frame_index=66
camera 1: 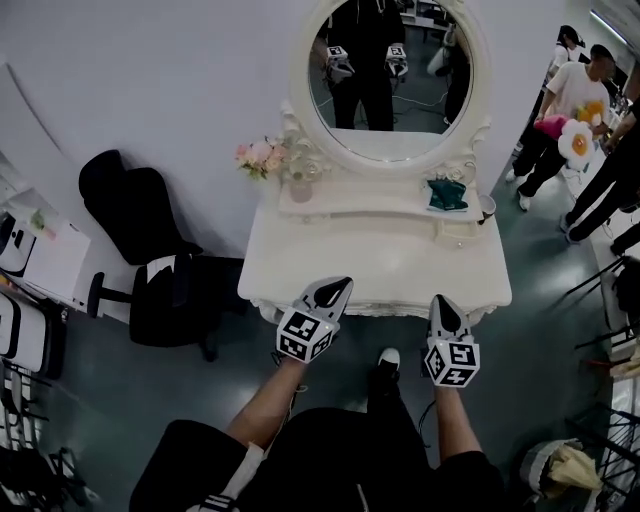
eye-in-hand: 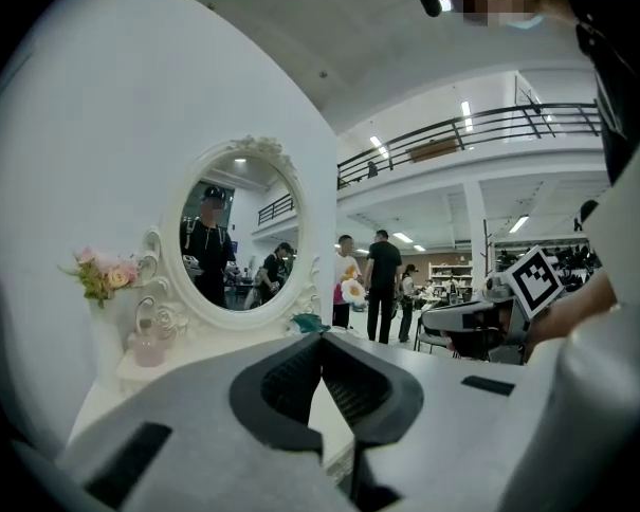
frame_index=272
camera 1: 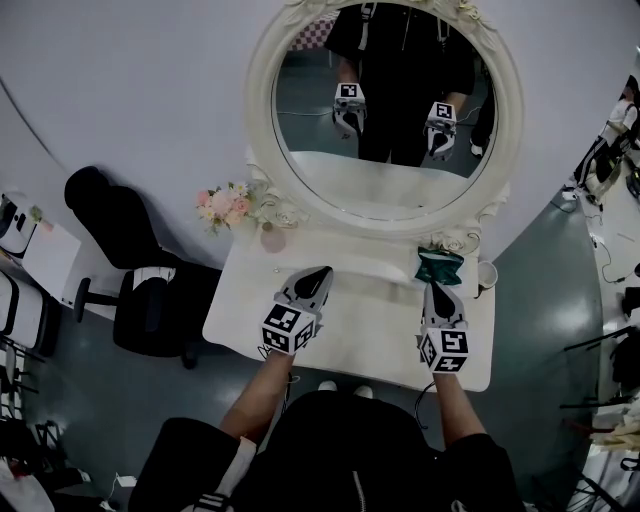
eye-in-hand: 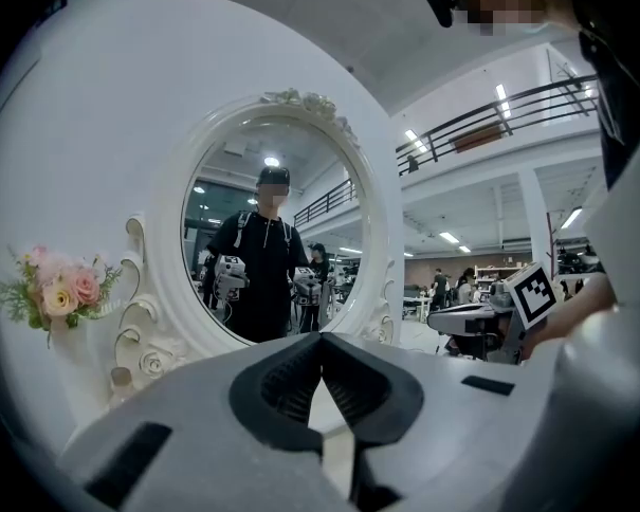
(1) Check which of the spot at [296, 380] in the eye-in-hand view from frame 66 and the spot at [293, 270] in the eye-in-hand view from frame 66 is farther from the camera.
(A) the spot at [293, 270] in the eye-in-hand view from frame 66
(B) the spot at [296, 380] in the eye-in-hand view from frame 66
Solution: (A) the spot at [293, 270] in the eye-in-hand view from frame 66
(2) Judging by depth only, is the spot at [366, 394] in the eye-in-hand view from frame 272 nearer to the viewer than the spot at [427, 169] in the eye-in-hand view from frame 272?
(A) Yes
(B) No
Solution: (A) Yes
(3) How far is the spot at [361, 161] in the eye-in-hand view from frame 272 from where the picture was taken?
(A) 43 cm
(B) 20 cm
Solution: (A) 43 cm
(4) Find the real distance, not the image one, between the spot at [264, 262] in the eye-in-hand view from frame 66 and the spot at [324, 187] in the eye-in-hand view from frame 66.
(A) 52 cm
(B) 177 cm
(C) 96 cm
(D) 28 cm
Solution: (A) 52 cm
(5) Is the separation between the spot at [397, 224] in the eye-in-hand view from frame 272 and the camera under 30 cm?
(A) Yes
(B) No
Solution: (B) No
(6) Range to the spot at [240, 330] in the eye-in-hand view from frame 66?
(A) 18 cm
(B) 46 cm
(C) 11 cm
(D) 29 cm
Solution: (B) 46 cm
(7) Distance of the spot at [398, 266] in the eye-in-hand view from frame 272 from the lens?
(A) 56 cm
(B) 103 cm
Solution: (A) 56 cm
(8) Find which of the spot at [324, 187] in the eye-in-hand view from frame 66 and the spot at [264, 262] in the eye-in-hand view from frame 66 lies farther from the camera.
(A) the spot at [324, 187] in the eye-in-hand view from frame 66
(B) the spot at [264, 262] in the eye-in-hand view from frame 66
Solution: (A) the spot at [324, 187] in the eye-in-hand view from frame 66
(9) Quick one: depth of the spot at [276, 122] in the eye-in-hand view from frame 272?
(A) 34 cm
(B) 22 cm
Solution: (A) 34 cm
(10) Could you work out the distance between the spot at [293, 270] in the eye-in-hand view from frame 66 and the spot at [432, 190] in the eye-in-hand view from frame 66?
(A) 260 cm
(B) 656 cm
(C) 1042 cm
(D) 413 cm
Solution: (A) 260 cm
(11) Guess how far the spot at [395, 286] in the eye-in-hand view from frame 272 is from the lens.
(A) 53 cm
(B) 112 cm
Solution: (A) 53 cm
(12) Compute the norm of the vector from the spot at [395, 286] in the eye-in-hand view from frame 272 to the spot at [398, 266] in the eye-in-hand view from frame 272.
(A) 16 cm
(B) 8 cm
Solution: (B) 8 cm
